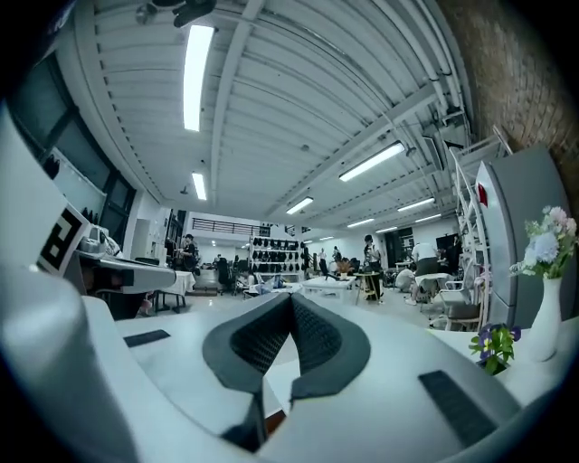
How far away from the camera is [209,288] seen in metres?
3.582

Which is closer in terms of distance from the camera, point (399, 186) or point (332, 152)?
point (332, 152)

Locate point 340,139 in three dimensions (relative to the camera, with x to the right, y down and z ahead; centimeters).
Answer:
(79.3, -140.8, 190.7)

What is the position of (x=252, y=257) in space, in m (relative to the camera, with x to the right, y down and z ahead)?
(-1.208, 0.940, 4.210)

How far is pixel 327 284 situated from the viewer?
1.559m

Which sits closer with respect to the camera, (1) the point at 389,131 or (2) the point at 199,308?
(1) the point at 389,131

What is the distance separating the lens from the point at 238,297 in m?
3.480

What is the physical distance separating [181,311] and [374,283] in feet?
13.225

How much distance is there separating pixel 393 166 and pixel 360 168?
1.131 m

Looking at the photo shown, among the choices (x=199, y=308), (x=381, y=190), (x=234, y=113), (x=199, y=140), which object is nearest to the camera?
(x=234, y=113)

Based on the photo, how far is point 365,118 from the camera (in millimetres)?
1475

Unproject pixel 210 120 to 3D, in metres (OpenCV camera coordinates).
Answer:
(-1.138, -1.512, 1.478)

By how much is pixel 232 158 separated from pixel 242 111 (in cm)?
103.1

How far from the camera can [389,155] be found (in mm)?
1605

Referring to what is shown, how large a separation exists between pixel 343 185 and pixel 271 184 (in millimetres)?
1786

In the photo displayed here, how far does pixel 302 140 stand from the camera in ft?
6.469

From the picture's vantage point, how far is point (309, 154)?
2265mm

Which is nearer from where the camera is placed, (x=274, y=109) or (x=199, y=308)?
(x=274, y=109)

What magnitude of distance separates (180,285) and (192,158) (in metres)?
2.342

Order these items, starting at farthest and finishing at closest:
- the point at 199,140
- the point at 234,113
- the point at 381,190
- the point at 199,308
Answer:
the point at 381,190
the point at 199,308
the point at 199,140
the point at 234,113

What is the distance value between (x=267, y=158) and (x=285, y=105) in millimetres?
1097

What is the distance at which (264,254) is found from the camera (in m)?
4.406

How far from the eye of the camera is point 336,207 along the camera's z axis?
14.611ft
